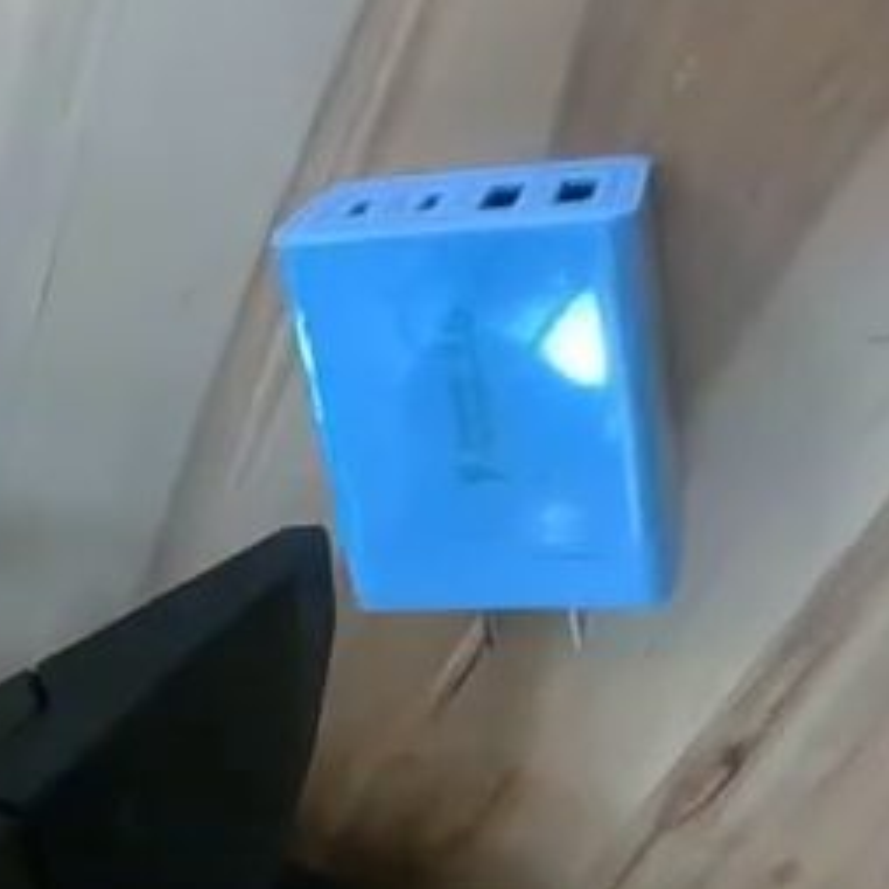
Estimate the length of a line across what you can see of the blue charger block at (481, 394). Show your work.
Real span ≈ 4.4 cm
Edge pixels: (313, 409), (662, 379)
Apparent span = √((662 - 313)² + (409 - 379)²) = 350 px
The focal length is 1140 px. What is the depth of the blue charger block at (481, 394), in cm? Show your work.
Distance from the camera = focal length × real span / apparent span = 1140 × 4.4 / 350 = 14.3 cm
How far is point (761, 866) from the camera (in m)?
0.206
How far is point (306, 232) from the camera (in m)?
0.137
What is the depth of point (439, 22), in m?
0.150
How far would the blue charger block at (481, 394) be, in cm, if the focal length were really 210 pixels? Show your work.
Distance from the camera = focal length × real span / apparent span = 210 × 4.4 / 350 = 2.6 cm
